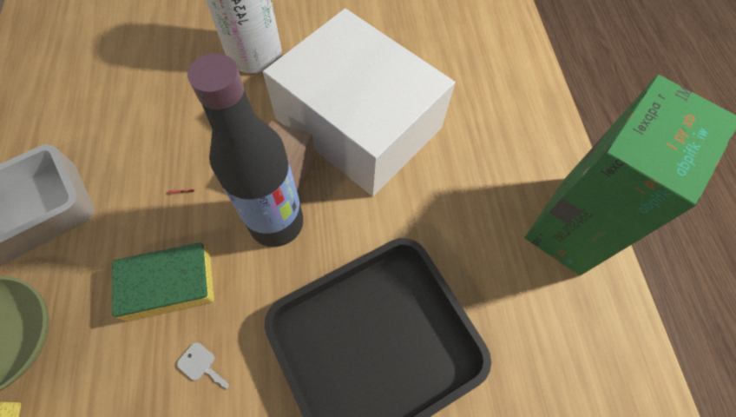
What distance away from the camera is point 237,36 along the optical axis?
0.502 metres

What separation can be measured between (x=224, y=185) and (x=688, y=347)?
1274mm

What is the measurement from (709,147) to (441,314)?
259 millimetres

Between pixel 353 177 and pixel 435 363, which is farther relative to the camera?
pixel 353 177

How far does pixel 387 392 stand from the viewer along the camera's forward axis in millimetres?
405

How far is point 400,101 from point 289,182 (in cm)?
14.8

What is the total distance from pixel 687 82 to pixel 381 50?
59.42 inches

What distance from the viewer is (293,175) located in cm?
45.0

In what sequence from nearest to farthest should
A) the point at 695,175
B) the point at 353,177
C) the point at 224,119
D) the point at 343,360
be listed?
the point at 224,119, the point at 695,175, the point at 343,360, the point at 353,177

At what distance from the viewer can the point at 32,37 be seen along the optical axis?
579 mm

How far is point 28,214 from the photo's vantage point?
1.544ft

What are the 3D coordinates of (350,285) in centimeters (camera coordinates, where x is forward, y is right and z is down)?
(44.6, -1.8, 7.8)

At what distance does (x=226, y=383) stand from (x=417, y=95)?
0.333m

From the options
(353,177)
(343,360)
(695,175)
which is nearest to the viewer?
(695,175)

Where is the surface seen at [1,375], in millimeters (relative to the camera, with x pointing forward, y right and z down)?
(400, -335, 153)

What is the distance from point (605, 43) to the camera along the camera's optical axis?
156.4 centimetres

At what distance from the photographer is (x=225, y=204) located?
48.4cm

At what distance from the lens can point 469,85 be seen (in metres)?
0.562

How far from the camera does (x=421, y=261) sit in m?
0.443

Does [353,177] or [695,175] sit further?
[353,177]

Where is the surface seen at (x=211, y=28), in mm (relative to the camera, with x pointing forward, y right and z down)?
(594, -212, -244)

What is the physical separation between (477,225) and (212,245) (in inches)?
11.28
